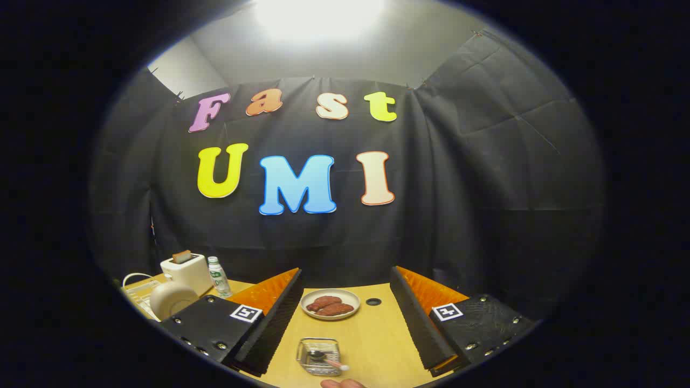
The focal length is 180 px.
please estimate depth for the spot at pixel (x=214, y=116)
[centimetres] Number only. 70.3
How far off is the spot at pixel (x=240, y=142) from the spot at pixel (x=386, y=223)? [centimetres] Number only. 89.5
Is the separation between the spot at pixel (x=240, y=142) and the camera under 50 centimetres? Return a boolean. false
Can you tell how far the shallow grey dish at (x=330, y=304) is from the camera? [centimetres] Number only. 51.1
How far does the spot at pixel (x=464, y=92) lie from the point of view of this shot? [centimetres] Number only. 61.7
If I'm looking through this camera, how far away is the spot at pixel (x=489, y=257)? [centimetres] Number only. 56.4
What distance is the spot at pixel (x=381, y=246) from the camera at? [centimetres] Number only. 83.7
